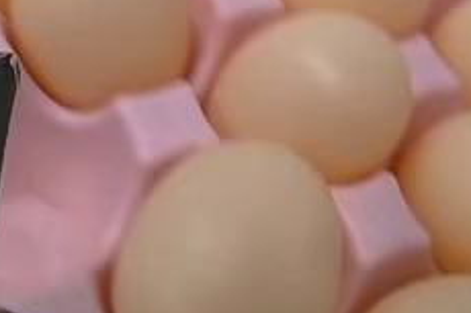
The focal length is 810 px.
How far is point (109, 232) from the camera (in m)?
0.162
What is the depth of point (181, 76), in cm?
18.9
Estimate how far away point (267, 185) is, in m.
0.148
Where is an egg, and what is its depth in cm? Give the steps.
Location: (226, 285)
Endpoints: (124, 240), (338, 288)
Size in the image = √((338 - 124)² + (288 - 240)²) = 219 px
Actual size ≈ 4.0 cm
Distance from the camera = focal length × actual size / size in the image = 810 × 4.0 / 219 = 14.8 cm
